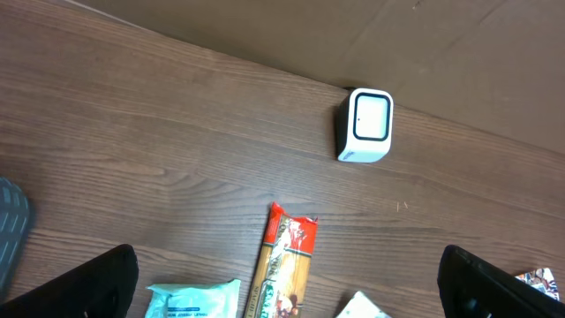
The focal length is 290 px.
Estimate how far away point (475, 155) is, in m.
0.658
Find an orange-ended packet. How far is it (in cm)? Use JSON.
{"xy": [275, 301], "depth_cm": 42.8}
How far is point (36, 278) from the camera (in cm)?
39.2
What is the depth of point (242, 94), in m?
0.553
